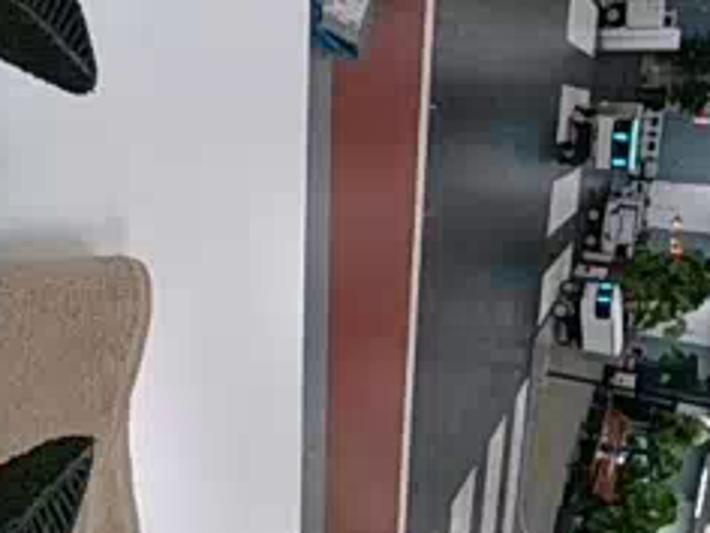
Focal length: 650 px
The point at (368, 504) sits 3.2 meters from the camera.
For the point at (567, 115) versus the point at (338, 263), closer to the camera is the point at (338, 263).
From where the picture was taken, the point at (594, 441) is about 11.7 meters away.
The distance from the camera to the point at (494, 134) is 4.3 meters.
